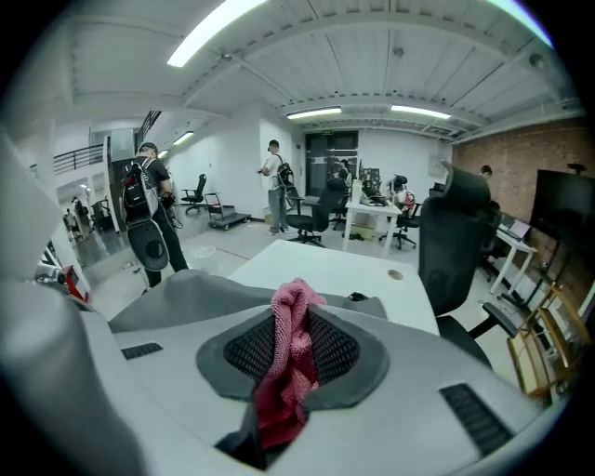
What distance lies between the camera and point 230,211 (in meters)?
3.615

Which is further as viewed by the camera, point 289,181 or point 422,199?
point 422,199

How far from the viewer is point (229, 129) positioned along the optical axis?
2917mm

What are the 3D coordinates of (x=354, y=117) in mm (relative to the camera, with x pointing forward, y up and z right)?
(2953, 3160, 1614)

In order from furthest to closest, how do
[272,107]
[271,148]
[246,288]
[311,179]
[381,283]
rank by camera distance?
1. [311,179]
2. [272,107]
3. [271,148]
4. [381,283]
5. [246,288]

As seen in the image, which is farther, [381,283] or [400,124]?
[400,124]

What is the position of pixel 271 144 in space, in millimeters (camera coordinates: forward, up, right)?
(2274, 1643, -424)

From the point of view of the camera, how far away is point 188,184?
14.060 ft

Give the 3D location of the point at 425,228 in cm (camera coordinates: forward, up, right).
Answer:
(36.6, 2.3, 43.1)

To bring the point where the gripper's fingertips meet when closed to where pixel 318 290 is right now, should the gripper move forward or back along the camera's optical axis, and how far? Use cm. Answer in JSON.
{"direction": "forward", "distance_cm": 28.2}

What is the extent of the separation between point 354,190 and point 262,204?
2.350m

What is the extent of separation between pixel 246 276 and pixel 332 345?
40.9 centimetres

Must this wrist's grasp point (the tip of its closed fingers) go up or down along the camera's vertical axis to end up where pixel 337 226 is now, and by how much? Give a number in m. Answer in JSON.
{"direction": "up", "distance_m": 0.255}

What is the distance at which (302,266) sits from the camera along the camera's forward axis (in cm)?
49.6

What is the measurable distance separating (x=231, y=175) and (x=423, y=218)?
3.960 meters

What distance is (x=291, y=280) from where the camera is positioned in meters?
0.430

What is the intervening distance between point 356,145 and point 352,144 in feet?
0.426

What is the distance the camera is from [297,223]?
1943mm

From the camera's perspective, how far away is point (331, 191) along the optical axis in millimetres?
2052

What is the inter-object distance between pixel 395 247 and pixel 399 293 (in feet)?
7.715

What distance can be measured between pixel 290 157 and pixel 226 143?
1.883 meters

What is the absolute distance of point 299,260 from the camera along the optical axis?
0.526 m

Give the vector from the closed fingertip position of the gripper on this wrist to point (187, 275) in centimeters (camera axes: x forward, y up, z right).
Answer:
(14.8, -3.4, -22.4)

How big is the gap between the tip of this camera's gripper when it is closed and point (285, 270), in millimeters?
376

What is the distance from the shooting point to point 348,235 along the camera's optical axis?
1.662 m

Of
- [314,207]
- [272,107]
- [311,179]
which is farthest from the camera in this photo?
[311,179]

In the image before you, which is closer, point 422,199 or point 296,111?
point 296,111
